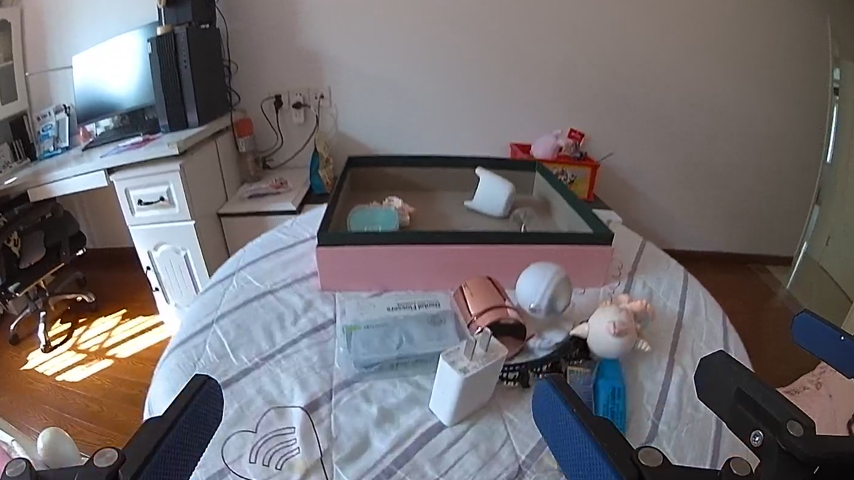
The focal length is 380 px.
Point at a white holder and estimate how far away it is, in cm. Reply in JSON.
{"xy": [491, 193], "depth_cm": 43.7}
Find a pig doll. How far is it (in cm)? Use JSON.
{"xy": [614, 329], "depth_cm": 21.1}
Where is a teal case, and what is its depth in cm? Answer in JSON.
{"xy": [373, 217], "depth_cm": 38.8}
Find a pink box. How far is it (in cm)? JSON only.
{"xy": [463, 265], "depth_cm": 32.6}
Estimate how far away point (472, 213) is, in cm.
46.6
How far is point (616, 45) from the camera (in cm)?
114.6
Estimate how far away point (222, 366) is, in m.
0.26
